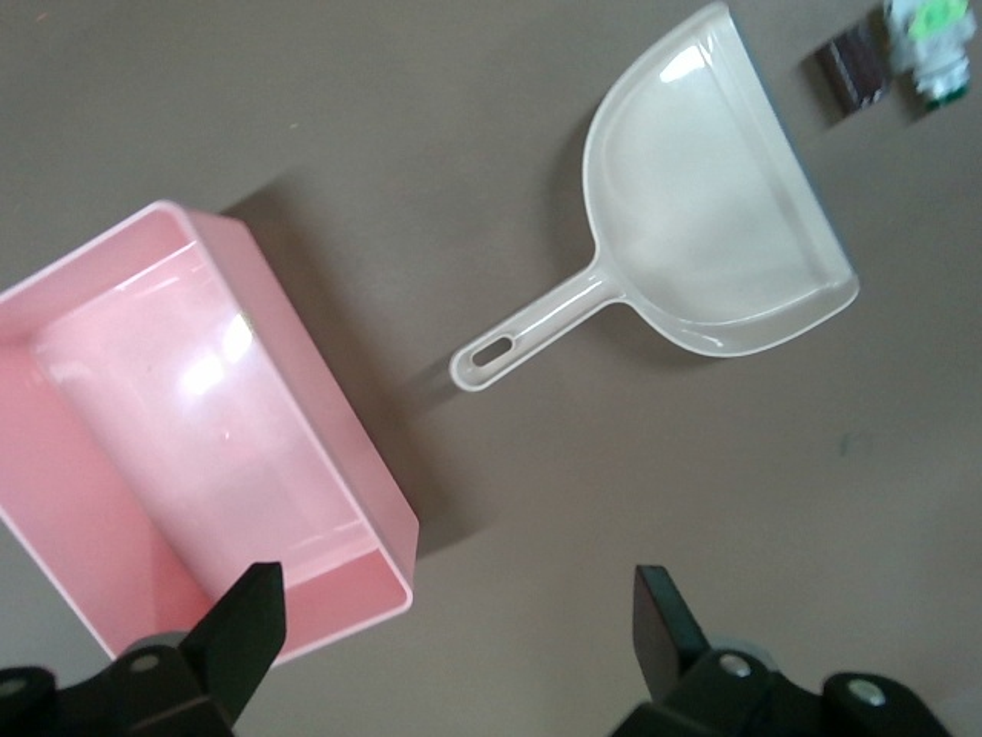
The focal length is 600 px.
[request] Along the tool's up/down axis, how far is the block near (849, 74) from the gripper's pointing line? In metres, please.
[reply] 0.249 m up
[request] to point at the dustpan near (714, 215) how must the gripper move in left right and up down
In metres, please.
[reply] 0.174 m right, 0.156 m up
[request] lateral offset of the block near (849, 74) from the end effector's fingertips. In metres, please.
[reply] 0.255 m right
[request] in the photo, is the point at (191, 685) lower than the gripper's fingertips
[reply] yes
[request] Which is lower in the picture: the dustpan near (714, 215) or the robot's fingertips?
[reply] the robot's fingertips
